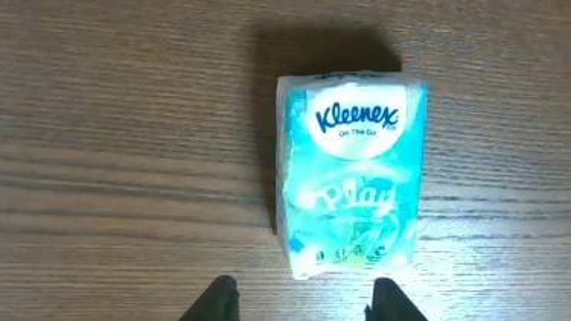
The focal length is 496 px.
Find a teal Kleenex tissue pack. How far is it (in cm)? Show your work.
Location: (351, 172)
Edges: (351, 72), (351, 271)
Apparent span = 271 - 72 = 199 px
Actual span ≈ 7.7 cm
Distance = focal length × actual span / apparent span = 496 × 7.7 / 199 = 19.2 cm
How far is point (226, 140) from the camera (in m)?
0.199
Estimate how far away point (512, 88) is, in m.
0.215
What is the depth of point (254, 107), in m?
0.197
